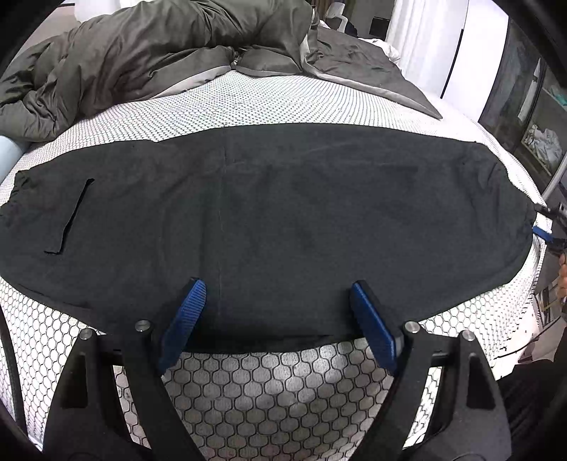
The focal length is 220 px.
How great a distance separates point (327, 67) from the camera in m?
0.52

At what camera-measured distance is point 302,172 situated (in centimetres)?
19.6

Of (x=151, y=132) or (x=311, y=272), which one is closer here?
(x=311, y=272)

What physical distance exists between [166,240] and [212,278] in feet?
0.16

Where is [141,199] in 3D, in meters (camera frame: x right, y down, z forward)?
(-0.120, -0.024, 0.165)

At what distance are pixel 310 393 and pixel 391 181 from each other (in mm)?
203

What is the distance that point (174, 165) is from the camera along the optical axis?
192 mm

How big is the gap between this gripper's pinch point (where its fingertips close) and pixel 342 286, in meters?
0.04

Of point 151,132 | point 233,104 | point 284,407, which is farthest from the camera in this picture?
point 233,104

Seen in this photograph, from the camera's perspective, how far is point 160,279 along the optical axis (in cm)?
12.8

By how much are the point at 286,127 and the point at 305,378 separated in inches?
10.14

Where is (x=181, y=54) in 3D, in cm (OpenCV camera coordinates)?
(-24.2, -43.5, 38.0)

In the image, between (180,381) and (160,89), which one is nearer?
(180,381)

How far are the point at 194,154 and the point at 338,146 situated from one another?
0.523 feet

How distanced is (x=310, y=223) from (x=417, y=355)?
0.396ft

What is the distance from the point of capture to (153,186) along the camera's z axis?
175 mm

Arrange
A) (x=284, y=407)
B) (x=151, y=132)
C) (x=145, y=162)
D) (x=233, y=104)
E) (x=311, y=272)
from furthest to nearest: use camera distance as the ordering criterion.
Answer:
(x=233, y=104)
(x=151, y=132)
(x=145, y=162)
(x=311, y=272)
(x=284, y=407)

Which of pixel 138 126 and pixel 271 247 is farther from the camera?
pixel 138 126

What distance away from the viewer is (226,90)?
0.41 metres

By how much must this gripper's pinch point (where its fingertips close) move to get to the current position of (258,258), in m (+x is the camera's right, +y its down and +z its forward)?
(-0.012, -0.013, 0.014)

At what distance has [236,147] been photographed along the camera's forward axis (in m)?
0.21

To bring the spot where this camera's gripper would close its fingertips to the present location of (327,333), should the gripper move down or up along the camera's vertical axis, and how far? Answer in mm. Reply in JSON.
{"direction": "down", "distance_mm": 30}

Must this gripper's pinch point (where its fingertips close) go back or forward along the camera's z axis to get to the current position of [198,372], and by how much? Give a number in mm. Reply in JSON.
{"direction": "back", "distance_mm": 29}

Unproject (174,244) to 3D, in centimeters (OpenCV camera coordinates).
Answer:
(-7.4, 1.3, 14.4)

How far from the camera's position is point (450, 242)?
0.520 feet

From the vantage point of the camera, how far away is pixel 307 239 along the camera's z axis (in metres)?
0.15

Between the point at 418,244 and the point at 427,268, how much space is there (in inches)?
0.94
